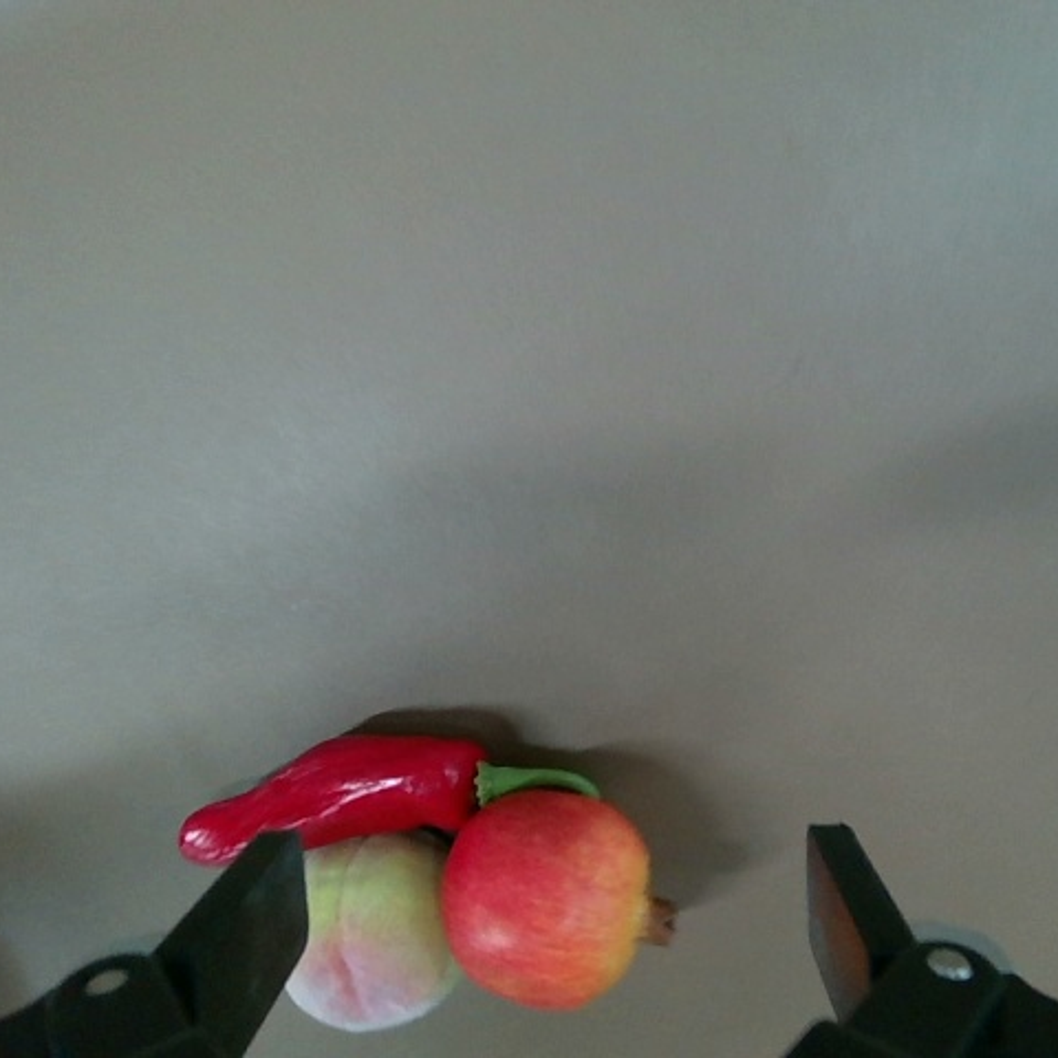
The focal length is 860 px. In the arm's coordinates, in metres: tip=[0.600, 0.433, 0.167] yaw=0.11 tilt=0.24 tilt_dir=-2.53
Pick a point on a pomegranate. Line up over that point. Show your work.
Pomegranate: at (547, 895)
Going straight down, the gripper lands at: (673, 592)
Gap right in the picture ~ -0.034 m
Gap up in the picture ~ -0.092 m
Picture right, in the arm's axes = (cos(yaw), sin(yaw)) = (cos(0.11), sin(0.11)) = (0.994, 0.110)
Picture up, in the arm's axes = (-sin(yaw), cos(yaw)) = (-0.110, 0.994)
Move = gap right * picture right + gap up * picture up = -0.034 * (0.994, 0.110) + (-0.092) * (-0.110, 0.994) = (-0.024, -0.095) m
New position = tip + move = (0.600, 0.433) + (-0.024, -0.095) = (0.576, 0.338) m
Distance to move = sqrt((-0.024)**2 + (-0.095)**2) = 0.098 m
Lined up already (within 0.02 m)? 0.098 >= 0.02, so no
